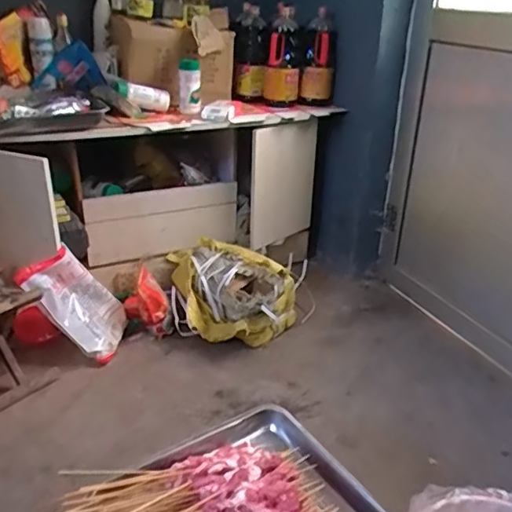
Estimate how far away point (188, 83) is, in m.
1.482
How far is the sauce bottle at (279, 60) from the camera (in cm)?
163.5
